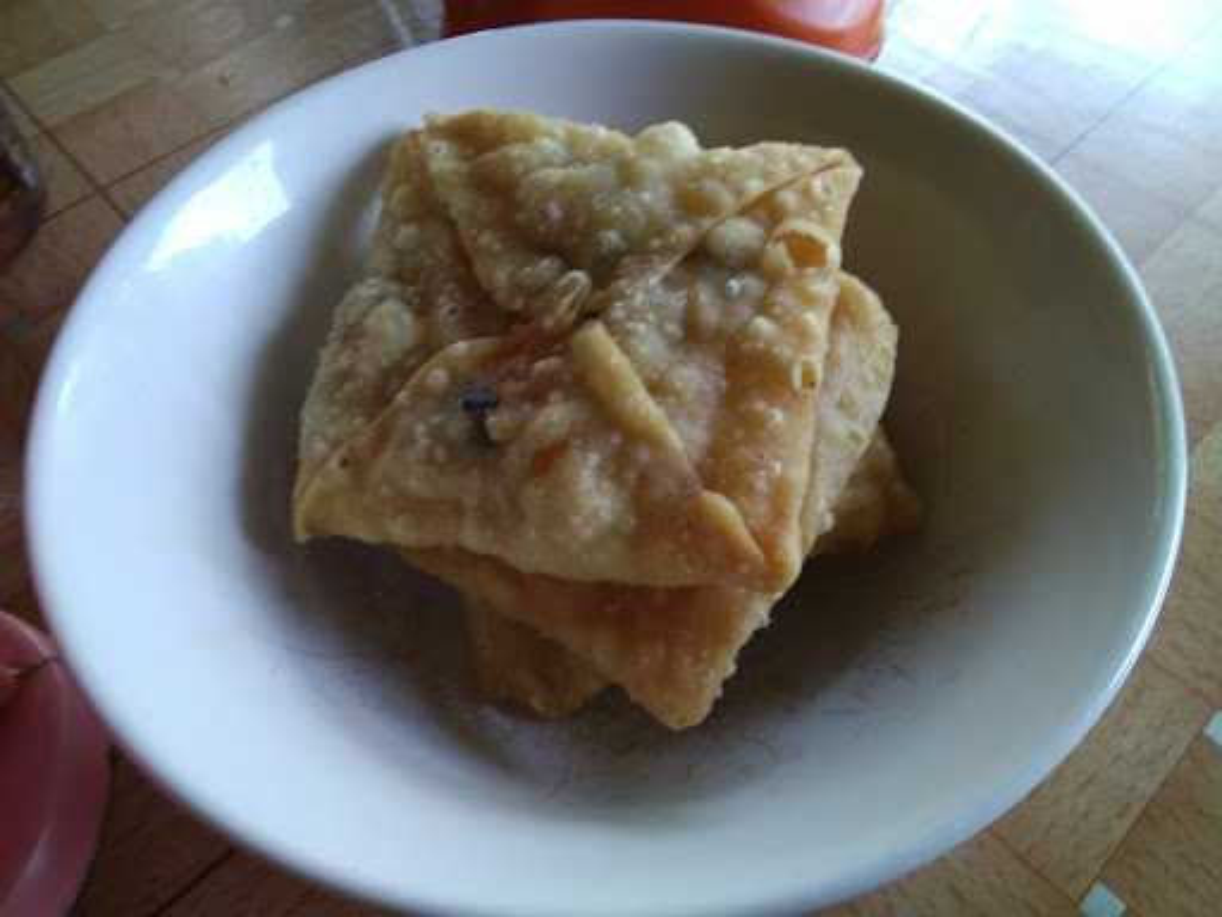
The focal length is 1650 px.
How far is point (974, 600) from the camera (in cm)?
27.9
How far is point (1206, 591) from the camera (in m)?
0.324
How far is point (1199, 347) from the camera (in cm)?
35.9
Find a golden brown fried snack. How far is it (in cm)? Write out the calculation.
Position in the image: (616, 383)
Opposite edges: (368, 540), (855, 177)
Span in pixels = sqrt((855 - 368)^2 + (540 - 177)^2) = 607 px
True span ≈ 10.0 cm
Depth = focal length * true span / span in pixels = 1650 * 10.0 / 607 = 27.2 cm
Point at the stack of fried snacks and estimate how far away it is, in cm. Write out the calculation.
Position in the image: (605, 399)
Opposite edges: (500, 113), (714, 700)
Span in pixels = sqrt((714 - 500)^2 + (700 - 113)^2) = 625 px
True span ≈ 10.5 cm
Depth = focal length * true span / span in pixels = 1650 * 10.5 / 625 = 27.7 cm
